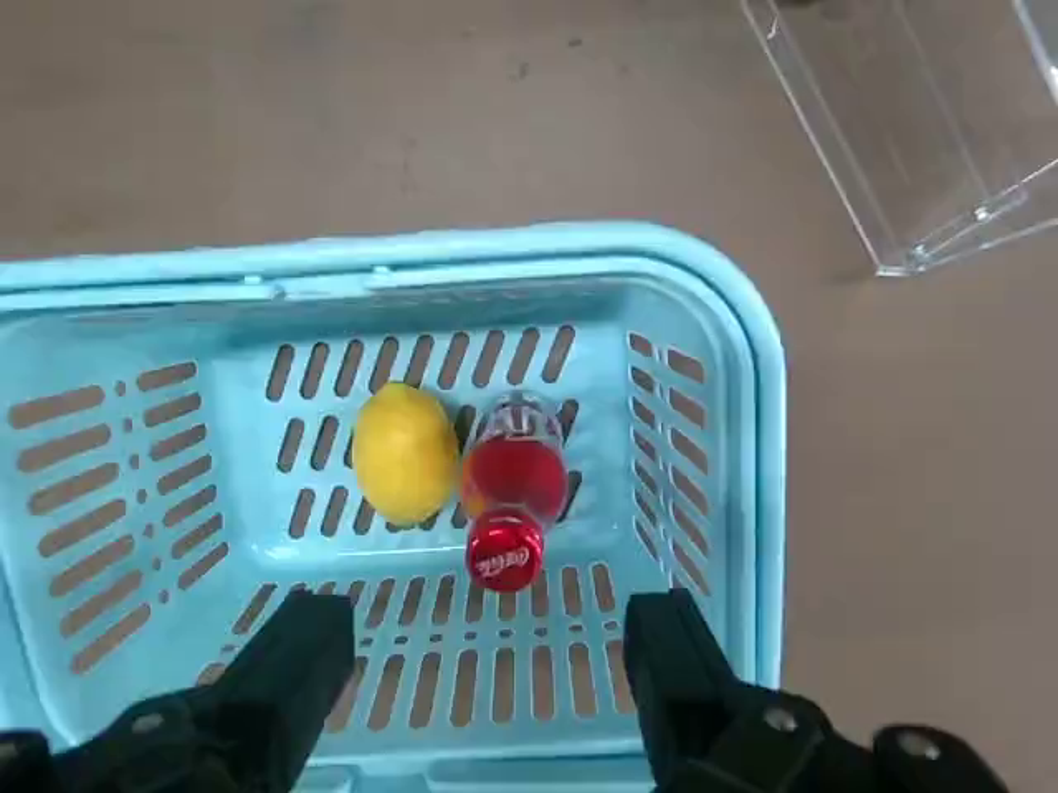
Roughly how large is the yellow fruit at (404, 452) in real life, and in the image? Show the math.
Real span ≈ 8.0 cm
Edge pixels: (381, 387), (428, 518)
Apparent span = √((428 - 381)² + (518 - 387)²) = 139 px
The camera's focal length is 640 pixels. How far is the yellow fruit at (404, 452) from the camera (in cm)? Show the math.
Depth = focal length × real span / apparent span = 640 × 8.0 / 139 = 36.8 cm
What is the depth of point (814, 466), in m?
0.418
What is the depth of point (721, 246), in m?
0.388
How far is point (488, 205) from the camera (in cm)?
38.2
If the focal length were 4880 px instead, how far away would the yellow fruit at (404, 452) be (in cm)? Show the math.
Depth = focal length × real span / apparent span = 4880 × 8.0 / 139 = 280.9 cm
